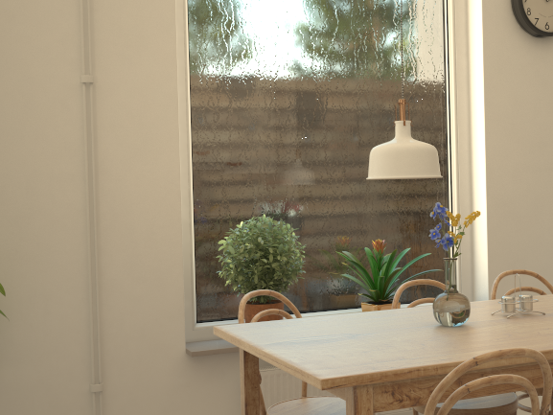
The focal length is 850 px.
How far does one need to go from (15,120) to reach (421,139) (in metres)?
1.94

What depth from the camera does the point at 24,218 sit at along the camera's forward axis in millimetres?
3448

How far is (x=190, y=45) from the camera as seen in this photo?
12.6 feet

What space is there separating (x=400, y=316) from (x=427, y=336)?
0.40 m

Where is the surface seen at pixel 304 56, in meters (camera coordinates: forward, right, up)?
(4.04, 0.13, 0.72)

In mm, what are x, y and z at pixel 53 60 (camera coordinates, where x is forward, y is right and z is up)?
(3477, -890, 587)

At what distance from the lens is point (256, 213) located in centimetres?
397

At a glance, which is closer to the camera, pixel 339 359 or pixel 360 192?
pixel 339 359

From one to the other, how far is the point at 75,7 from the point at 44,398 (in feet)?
5.17

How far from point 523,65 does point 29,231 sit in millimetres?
2525

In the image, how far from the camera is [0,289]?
3331mm

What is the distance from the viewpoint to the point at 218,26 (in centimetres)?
390

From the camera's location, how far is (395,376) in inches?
80.2

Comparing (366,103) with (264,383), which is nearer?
(264,383)

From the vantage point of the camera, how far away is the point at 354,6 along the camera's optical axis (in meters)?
4.13

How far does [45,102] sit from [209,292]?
1.10m

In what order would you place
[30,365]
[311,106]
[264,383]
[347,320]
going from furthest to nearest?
1. [311,106]
2. [264,383]
3. [30,365]
4. [347,320]

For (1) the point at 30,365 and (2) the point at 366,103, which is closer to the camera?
(1) the point at 30,365

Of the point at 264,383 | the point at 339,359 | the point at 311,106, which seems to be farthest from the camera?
the point at 311,106

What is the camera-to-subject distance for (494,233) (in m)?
4.22

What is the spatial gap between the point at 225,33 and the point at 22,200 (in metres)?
1.18

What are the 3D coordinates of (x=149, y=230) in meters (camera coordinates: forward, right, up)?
(3.62, -0.53, -0.10)

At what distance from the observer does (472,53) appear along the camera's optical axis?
4.28m
